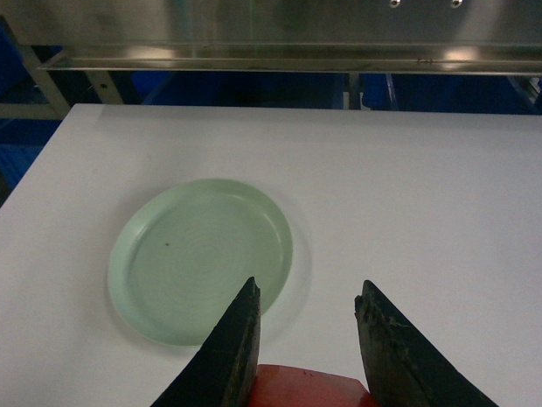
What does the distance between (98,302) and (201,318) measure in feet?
0.353

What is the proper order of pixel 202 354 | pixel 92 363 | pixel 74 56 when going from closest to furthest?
pixel 202 354 < pixel 92 363 < pixel 74 56

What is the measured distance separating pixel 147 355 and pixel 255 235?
0.495 feet

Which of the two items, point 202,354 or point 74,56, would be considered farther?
point 74,56

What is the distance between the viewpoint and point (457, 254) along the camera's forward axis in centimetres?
34.6

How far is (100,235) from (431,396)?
1.292 ft

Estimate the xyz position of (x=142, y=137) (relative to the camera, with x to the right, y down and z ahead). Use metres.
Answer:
(-0.179, -0.091, 0.487)

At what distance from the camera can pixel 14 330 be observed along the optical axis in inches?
12.94

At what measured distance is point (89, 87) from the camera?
2.193 feet

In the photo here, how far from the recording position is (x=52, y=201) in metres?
0.427

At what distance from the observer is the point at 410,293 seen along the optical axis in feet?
1.061

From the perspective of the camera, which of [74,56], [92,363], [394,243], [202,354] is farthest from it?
[74,56]

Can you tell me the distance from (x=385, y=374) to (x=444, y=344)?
0.265 m

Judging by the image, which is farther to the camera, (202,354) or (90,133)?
(90,133)

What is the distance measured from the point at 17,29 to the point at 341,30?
0.383 meters

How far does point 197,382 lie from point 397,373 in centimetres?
4.1

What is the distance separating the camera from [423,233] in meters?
0.362

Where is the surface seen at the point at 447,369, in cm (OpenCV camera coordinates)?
(3.4, 3.2, 6.6)

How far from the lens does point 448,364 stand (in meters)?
0.067

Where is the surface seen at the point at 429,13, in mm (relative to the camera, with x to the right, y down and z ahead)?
(160, -192, 352)

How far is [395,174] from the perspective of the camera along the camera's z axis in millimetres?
413

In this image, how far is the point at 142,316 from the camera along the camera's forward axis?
1.067 feet

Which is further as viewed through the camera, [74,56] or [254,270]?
[74,56]
